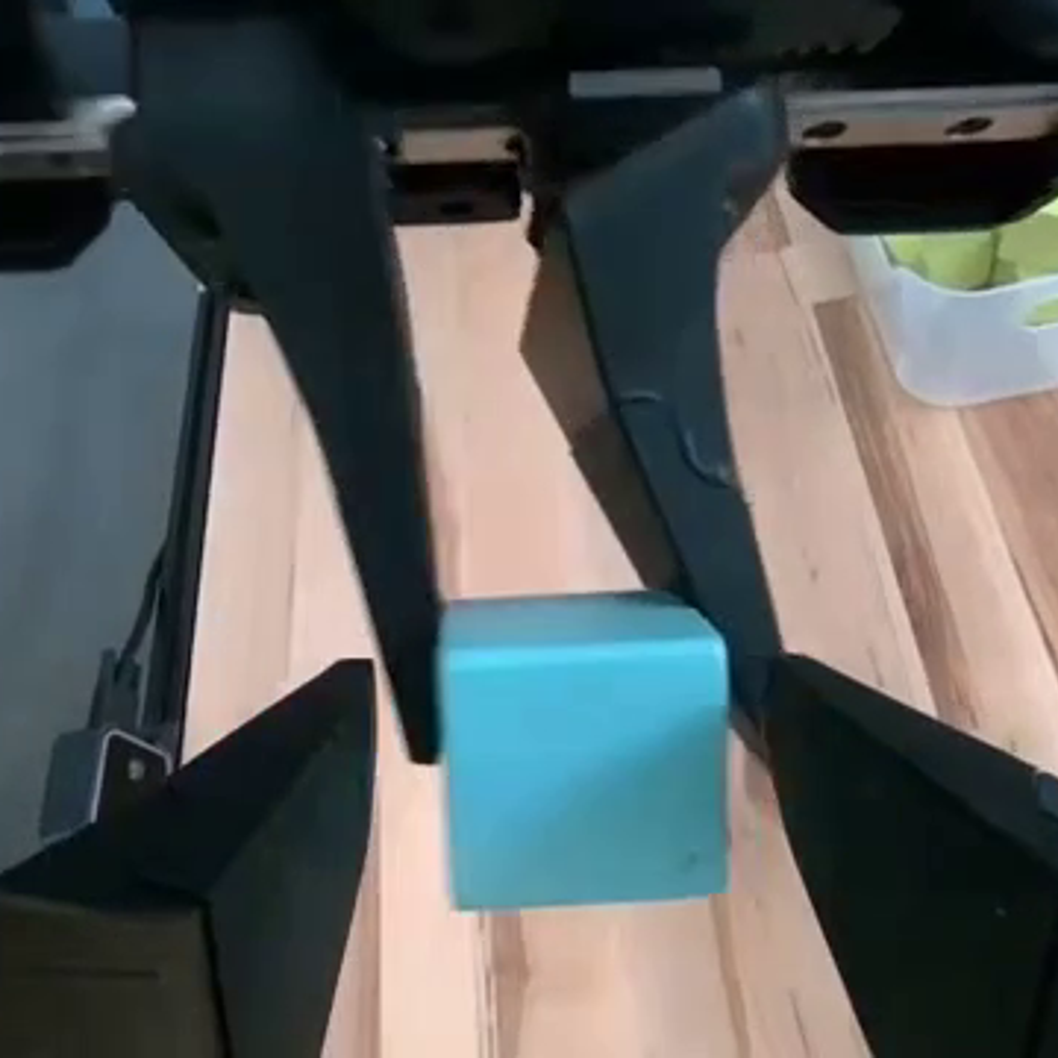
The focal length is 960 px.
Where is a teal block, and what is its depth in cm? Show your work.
Pixel: (580, 674)
Opposite edges: (579, 598), (594, 900)
Size in the image = √((594 - 579)² + (900 - 598)²) = 302 px
Physical size ≈ 3.9 cm
Depth = focal length × physical size / size in the image = 960 × 3.9 / 302 = 12.4 cm
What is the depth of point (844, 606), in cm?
38.3
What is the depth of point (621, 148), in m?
0.110
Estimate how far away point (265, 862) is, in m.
0.069
